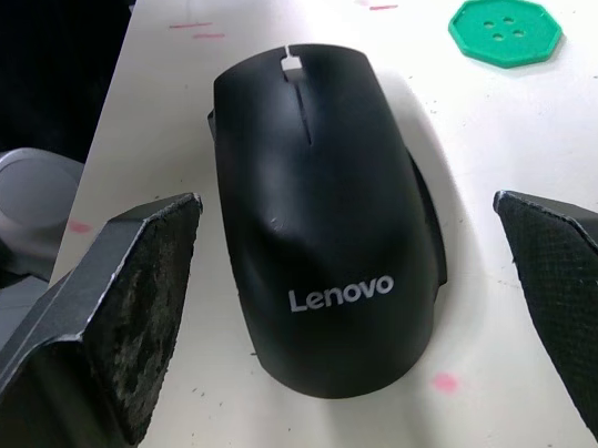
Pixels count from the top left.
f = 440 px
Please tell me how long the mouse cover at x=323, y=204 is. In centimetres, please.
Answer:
11 centimetres
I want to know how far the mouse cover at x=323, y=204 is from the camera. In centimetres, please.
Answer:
12 centimetres
